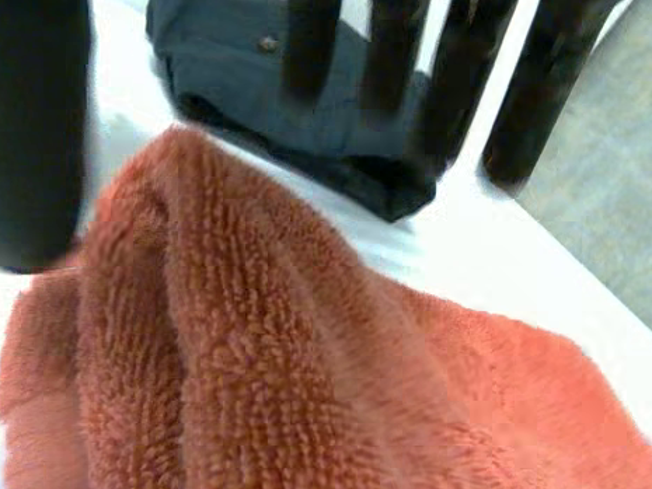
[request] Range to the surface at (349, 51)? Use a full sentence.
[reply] From the lens, the surface at (349, 51) is about 45.4 centimetres away.
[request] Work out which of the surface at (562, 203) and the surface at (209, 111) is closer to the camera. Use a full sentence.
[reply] Between the surface at (562, 203) and the surface at (209, 111), the one that comes first in depth is the surface at (209, 111).
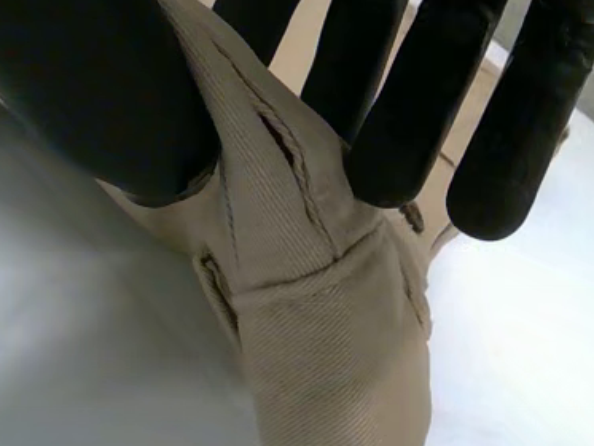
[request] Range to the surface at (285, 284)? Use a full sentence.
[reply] From the lens, the surface at (285, 284) is about 11.0 centimetres away.
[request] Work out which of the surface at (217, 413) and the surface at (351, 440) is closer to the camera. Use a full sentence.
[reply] Between the surface at (217, 413) and the surface at (351, 440), the one that comes first in depth is the surface at (351, 440).
